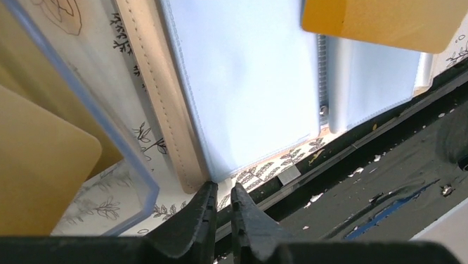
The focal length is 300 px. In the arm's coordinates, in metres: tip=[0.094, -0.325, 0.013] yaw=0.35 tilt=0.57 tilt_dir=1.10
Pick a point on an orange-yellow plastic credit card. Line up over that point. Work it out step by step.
Orange-yellow plastic credit card: at (400, 13)
Spot straight below the gripper: (219, 184)
Offset right in the image ~ 0.059 m
Offset up in the image ~ 0.080 m
Image right, in the arm's axes = (cos(yaw), sin(yaw)) = (cos(0.35), sin(0.35)) = (0.939, 0.343)
Image up, in the arm's axes = (-sin(yaw), cos(yaw)) = (-0.343, 0.939)
Move = offset right * image right + offset up * image up = 0.059 * (0.939, 0.343) + 0.080 * (-0.343, 0.939) = (0.028, 0.095) m
Target = tip + move = (0.094, -0.325) + (0.028, 0.095) = (0.122, -0.230) m
Distance to move = sqrt(0.028**2 + 0.095**2) = 0.099 m
Lined up already (within 0.02 m)? 0.099 >= 0.02, so no
